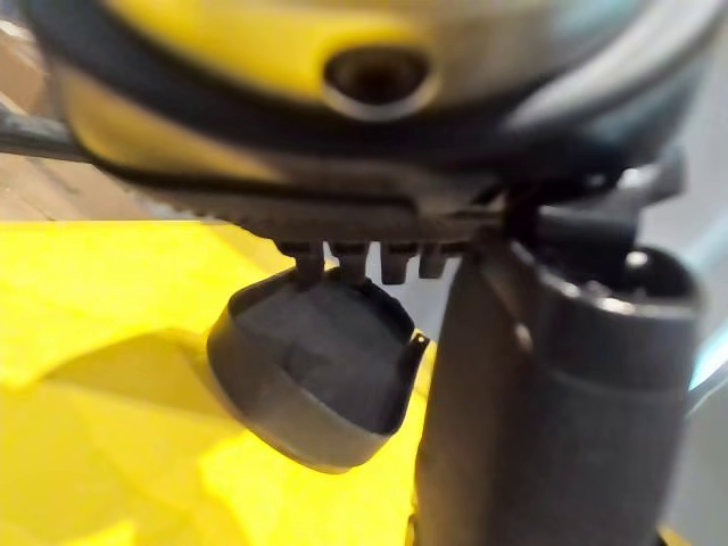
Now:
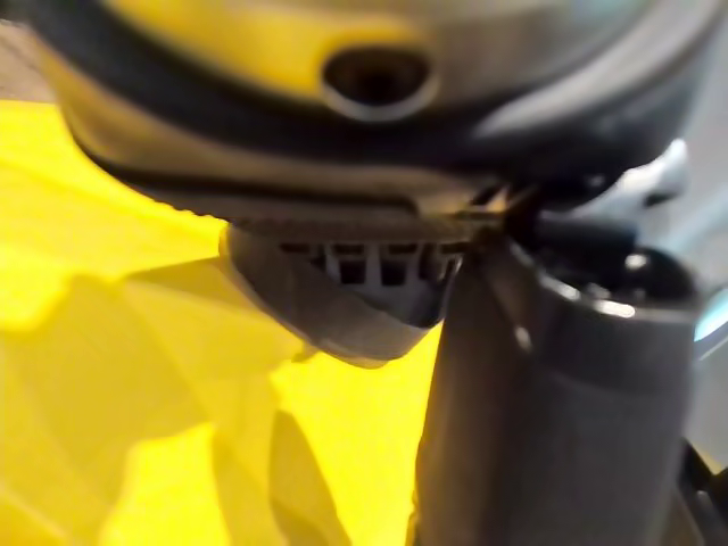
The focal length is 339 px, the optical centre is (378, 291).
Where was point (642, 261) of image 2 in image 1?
on the gripper
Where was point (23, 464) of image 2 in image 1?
out of view
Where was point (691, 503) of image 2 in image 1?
out of view
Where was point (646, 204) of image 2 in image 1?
on the gripper
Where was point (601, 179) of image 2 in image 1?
on the gripper
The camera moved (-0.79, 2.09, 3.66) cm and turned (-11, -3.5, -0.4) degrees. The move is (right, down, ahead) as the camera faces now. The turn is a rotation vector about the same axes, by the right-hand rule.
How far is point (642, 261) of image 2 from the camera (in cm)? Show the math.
Same point in image 1: it moves with the camera, so can't triangulate
Estimated depth ≈ 4.7 cm
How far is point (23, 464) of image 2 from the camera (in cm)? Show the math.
Same point in image 1: out of view, so can't triangulate
Estimated depth ≈ 9.6 cm
